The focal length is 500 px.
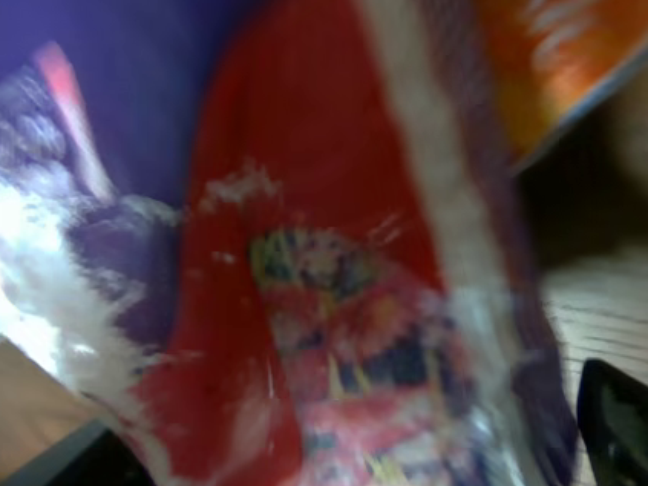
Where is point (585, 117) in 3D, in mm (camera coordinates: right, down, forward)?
(52, -25, 95)

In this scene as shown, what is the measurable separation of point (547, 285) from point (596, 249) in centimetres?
1.5

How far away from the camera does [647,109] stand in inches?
3.47

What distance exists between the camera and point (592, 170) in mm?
98

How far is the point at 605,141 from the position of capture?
94 mm

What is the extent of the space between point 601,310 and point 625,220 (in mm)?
23

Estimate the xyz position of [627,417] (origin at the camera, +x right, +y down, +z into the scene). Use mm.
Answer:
(48, 28, 75)

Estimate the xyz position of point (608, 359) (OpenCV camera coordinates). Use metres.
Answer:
(0.067, 0.028, 0.113)

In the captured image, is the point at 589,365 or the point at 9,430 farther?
the point at 9,430

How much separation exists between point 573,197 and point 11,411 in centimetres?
38.8

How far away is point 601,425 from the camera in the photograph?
0.276ft

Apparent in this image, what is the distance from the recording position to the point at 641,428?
0.235 feet

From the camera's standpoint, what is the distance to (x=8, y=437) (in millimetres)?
384

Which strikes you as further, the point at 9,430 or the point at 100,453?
the point at 9,430

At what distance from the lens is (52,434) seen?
0.333 metres

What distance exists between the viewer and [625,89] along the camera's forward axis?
0.089m

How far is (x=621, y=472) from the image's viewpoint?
8.0 cm

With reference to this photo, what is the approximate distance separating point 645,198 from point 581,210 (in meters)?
0.012

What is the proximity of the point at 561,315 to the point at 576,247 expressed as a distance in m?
0.018
